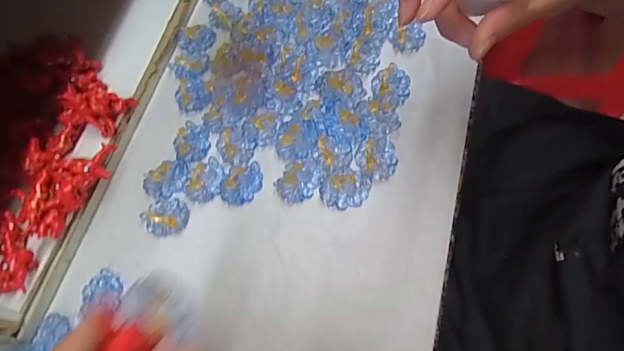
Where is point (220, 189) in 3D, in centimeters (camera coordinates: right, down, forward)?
(-7.4, 1.1, 33.6)

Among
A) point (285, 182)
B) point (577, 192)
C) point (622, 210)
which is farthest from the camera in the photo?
point (577, 192)

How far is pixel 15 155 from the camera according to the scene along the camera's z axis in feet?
1.12

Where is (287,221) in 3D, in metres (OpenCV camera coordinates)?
(-0.019, 0.035, 0.318)

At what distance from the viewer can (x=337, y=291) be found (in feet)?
0.95

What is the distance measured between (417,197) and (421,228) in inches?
0.96

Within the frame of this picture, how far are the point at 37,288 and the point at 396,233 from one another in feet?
0.89

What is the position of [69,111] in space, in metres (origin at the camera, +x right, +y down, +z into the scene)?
(-0.199, -0.052, 0.344)

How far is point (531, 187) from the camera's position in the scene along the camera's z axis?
389mm

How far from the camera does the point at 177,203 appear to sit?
1.107 ft

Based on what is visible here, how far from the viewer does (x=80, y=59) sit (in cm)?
36.0

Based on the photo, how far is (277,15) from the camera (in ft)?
1.26

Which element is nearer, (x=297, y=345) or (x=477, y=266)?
(x=297, y=345)

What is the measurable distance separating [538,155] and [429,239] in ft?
0.58

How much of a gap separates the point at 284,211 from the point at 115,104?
0.552 ft

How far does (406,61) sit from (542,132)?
15.7 cm

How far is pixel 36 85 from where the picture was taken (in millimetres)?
344

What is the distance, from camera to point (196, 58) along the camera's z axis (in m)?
0.39

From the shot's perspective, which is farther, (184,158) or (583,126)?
(583,126)

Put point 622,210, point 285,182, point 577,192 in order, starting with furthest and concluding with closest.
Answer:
1. point 577,192
2. point 285,182
3. point 622,210

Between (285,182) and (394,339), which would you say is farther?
(285,182)

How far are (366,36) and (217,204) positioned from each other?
19.0 centimetres

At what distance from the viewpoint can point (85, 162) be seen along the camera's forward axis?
331mm
